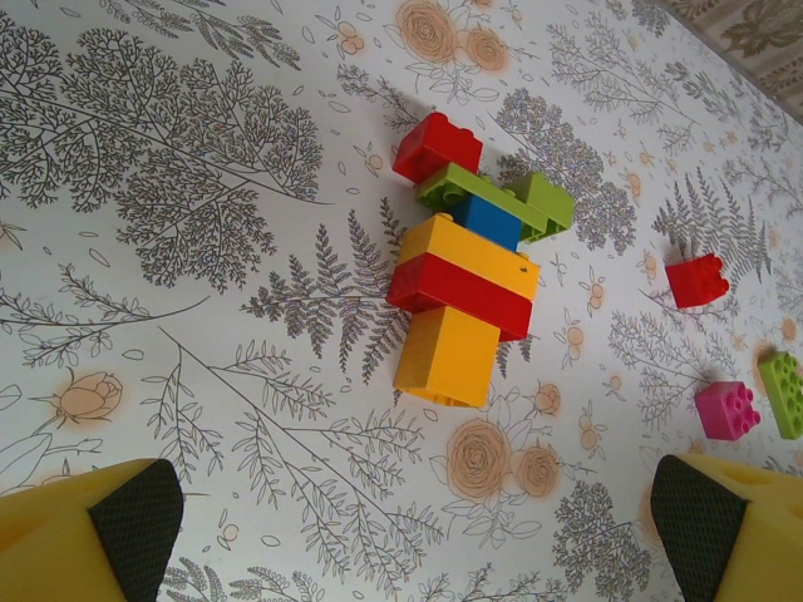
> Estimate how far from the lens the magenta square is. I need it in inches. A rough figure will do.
About 13 inches.
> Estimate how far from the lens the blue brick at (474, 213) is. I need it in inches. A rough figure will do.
About 9 inches.
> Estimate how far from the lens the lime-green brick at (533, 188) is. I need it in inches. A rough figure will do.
About 10 inches.
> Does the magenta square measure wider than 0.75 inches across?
Yep.
